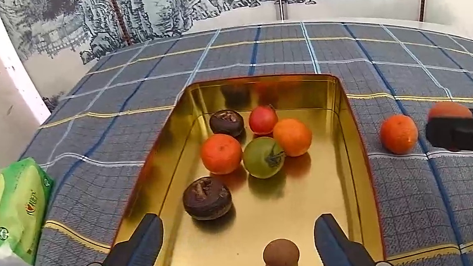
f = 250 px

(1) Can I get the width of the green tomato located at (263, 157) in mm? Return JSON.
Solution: {"answer_mm": 36}
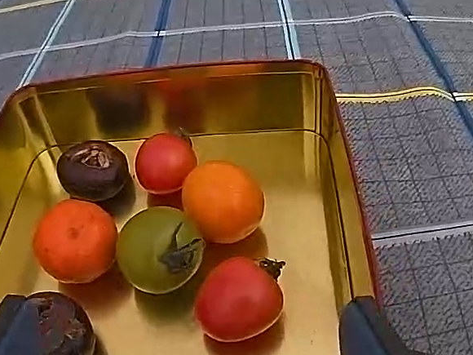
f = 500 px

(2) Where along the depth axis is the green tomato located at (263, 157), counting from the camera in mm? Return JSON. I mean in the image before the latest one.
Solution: {"answer_mm": 216}
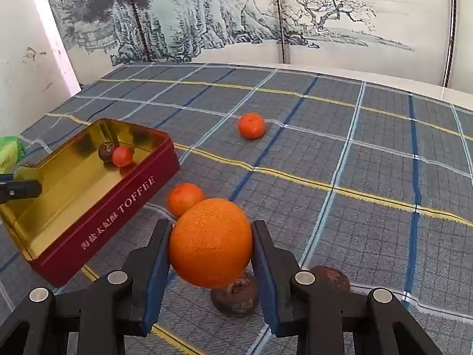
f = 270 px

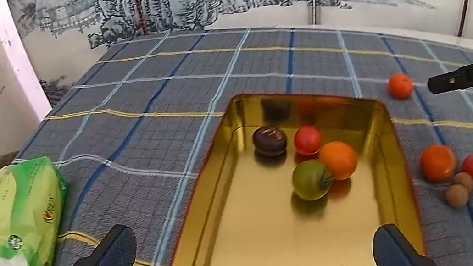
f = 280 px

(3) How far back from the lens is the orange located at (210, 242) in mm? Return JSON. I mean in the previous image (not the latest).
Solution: {"answer_mm": 99}
